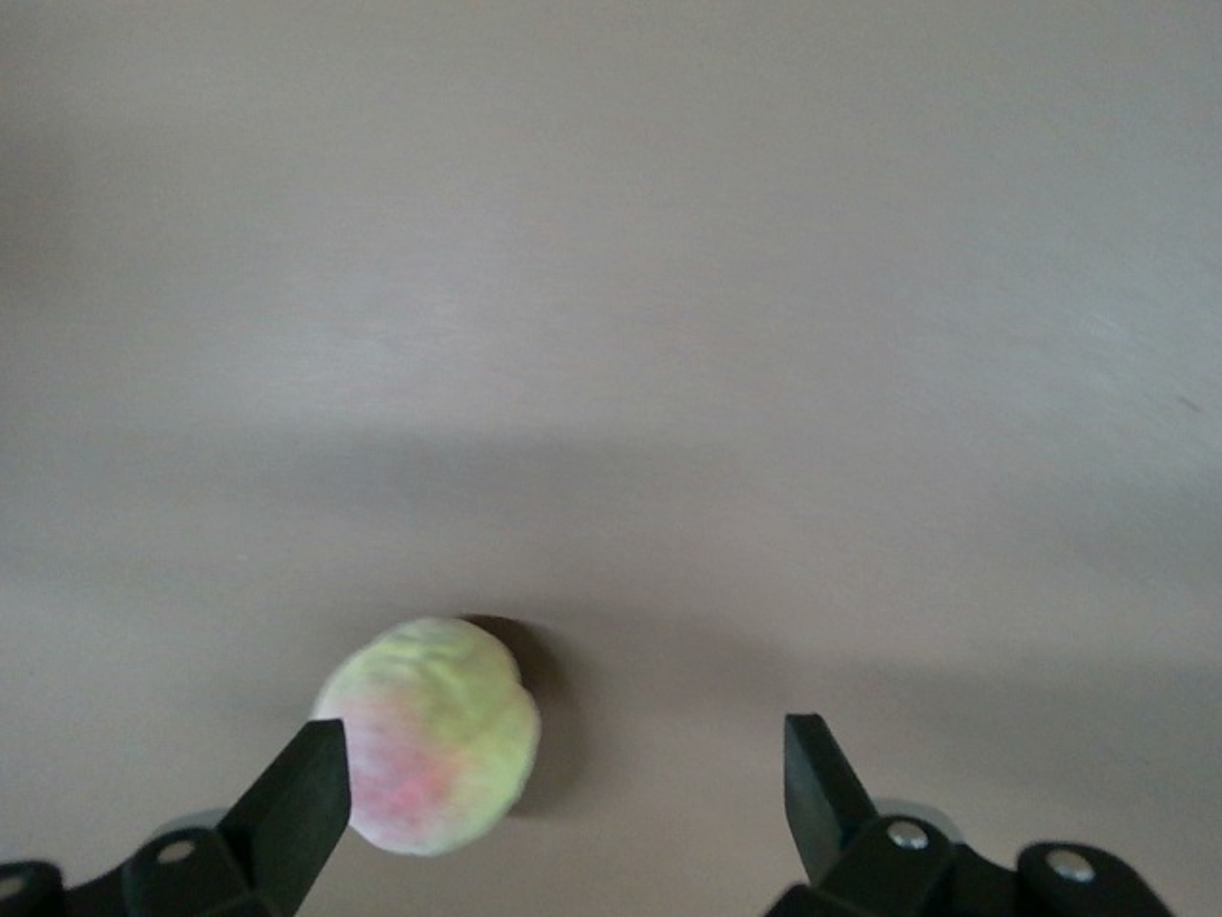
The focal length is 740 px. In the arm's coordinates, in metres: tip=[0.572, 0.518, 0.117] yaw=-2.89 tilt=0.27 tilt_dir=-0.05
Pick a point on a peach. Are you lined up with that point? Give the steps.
Peach: at (430, 734)
Going straight down, the gripper lands at: (661, 610)
Offset right in the image: about -0.065 m
Offset up in the image: about -0.030 m
Image right, in the arm's axes = (cos(yaw), sin(yaw)) = (cos(-2.89), sin(-2.89)) = (-0.969, -0.249)
Image up, in the arm's axes = (-sin(yaw), cos(yaw)) = (0.249, -0.969)
Move = offset right * image right + offset up * image up = -0.065 * (-0.969, -0.249) + (-0.030) * (0.249, -0.969) = (0.056, 0.045) m
Target = tip + move = (0.572, 0.518) + (0.056, 0.045) = (0.628, 0.563) m
Length of the move = sqrt(0.056^2 + 0.045^2) = 0.072 m
Lined up (within 0.02 m)? 0.072 >= 0.02, so no
